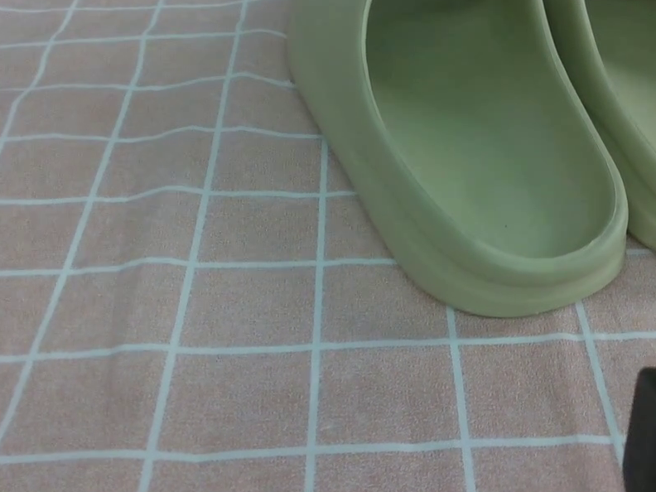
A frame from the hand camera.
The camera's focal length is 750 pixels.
the point at x=22, y=314 distance to camera: 27.9 centimetres
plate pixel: no plate visible
range delta the olive slides at x=527, y=123 minus the point at x=564, y=397: 6.6 centimetres
